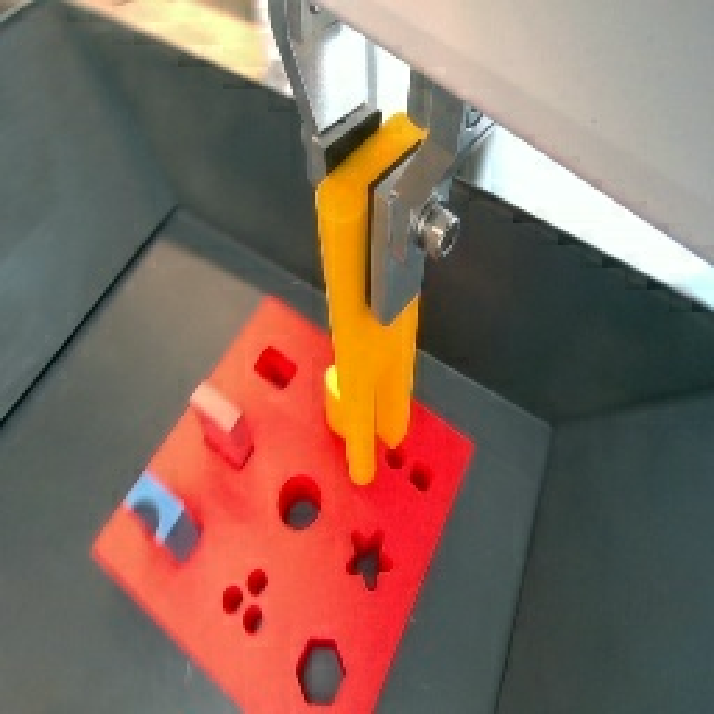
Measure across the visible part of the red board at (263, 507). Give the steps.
True size ~ 22.7 cm
Edges: (168, 441), (410, 610)
Apparent size = sqrt((410 - 168)**2 + (610 - 441)**2) = 295 px
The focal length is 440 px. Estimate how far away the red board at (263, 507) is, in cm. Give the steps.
Depth = focal length * true size / apparent size = 440 * 22.7 / 295 = 33.9 cm
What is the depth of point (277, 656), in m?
0.313
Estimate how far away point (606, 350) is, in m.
0.393
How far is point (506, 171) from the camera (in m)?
0.424
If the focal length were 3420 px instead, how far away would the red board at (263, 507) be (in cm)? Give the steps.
Depth = focal length * true size / apparent size = 3420 * 22.7 / 295 = 263.2 cm
